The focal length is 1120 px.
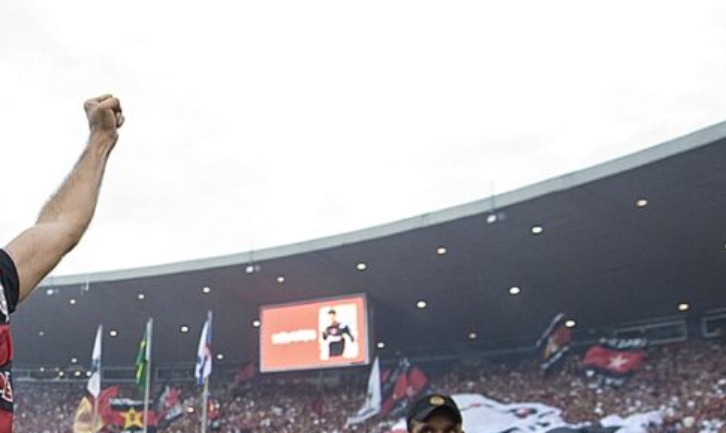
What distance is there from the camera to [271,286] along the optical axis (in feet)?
147

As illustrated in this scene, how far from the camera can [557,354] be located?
42.5m

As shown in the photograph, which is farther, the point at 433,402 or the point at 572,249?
the point at 572,249

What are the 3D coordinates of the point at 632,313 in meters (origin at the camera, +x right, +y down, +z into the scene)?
(10.56, 3.83, 43.10)

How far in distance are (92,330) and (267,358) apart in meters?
10.4

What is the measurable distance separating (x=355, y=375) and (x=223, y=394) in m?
7.47

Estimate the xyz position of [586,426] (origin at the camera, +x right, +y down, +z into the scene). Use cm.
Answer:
(725, 682, 3591)

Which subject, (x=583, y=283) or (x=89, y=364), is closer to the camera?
(x=583, y=283)

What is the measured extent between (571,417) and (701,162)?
1296cm

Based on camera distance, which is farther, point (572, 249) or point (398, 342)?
point (398, 342)

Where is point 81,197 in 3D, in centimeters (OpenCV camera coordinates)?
(-88, -6, 363)

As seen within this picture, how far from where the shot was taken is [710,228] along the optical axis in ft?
110

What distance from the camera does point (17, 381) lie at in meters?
62.1

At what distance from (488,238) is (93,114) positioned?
107 feet

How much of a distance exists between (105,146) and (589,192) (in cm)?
2829

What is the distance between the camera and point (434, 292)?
42.9m

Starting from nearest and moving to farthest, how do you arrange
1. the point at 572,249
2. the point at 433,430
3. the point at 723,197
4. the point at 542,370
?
the point at 433,430 → the point at 723,197 → the point at 572,249 → the point at 542,370

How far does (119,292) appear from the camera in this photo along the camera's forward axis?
153ft

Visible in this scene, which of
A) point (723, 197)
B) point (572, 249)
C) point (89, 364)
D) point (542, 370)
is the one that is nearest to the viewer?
point (723, 197)

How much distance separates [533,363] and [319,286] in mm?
9482

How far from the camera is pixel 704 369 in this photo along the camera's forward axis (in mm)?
38664

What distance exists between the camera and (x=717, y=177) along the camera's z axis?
96.2 ft

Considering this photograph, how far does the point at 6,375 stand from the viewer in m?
2.80
